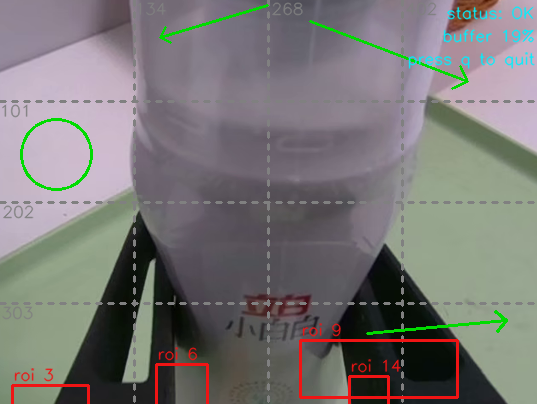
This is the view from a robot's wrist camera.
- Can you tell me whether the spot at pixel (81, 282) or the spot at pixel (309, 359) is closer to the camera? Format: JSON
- {"answer": "spot at pixel (309, 359)"}
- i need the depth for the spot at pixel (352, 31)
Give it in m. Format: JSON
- {"answer_m": 0.087}
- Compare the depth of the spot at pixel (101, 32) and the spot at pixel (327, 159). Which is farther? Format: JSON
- {"answer": "spot at pixel (101, 32)"}
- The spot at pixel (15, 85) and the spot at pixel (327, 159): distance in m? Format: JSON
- {"answer_m": 0.327}
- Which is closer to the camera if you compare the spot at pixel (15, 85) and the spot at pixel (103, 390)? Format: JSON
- {"answer": "spot at pixel (103, 390)"}
